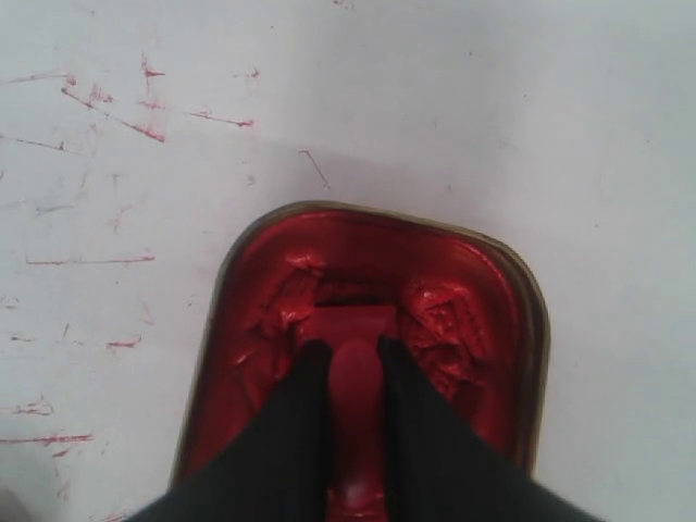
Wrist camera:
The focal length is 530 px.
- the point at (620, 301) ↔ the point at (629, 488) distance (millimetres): 63
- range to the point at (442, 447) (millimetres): 76
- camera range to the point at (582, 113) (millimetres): 208
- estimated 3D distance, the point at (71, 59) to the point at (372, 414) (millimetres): 172
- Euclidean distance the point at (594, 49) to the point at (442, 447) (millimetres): 193
